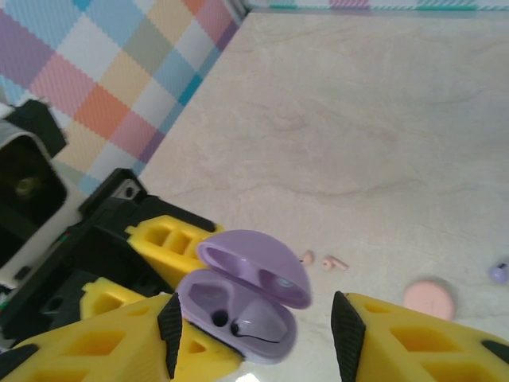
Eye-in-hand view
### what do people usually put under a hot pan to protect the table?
a trivet

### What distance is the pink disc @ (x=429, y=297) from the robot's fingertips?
The gap is 31.8 cm.

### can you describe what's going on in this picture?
a gripper with yellow and black fingers is over a pale, marbled-looking surface, with an open purple case by its fingers. a few small pink and purple bits lie around on the surface. there's a colourful checked pattern along the left and top edges.

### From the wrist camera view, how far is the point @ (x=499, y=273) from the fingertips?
Estimated at 34.7 cm.

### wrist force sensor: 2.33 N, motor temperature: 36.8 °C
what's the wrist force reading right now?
2.33 N

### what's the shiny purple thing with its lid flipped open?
it looks like a small earbud case.

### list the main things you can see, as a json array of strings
["yellow and black gripper fingers", "open purple case", "flat pink round thing", "small pink pieces", "small purple object", "pale marbled surface", "colourful checked material"]

